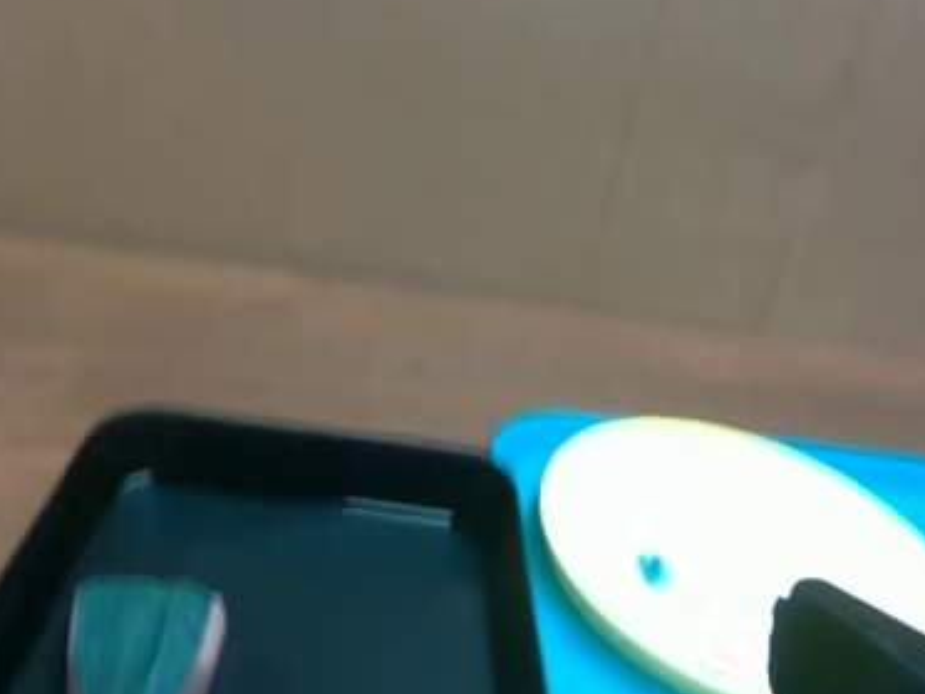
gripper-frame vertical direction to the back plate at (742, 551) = down
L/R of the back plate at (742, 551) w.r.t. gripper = right
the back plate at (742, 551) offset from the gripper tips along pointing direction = 23.0 cm
